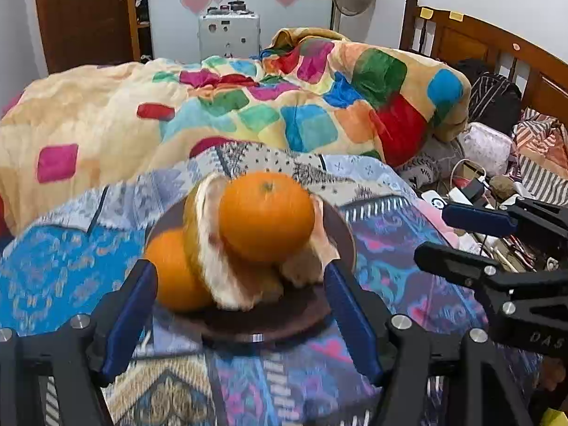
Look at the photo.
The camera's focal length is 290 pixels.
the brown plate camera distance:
19.6 cm
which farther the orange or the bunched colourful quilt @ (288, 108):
the bunched colourful quilt
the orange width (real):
6.1 cm
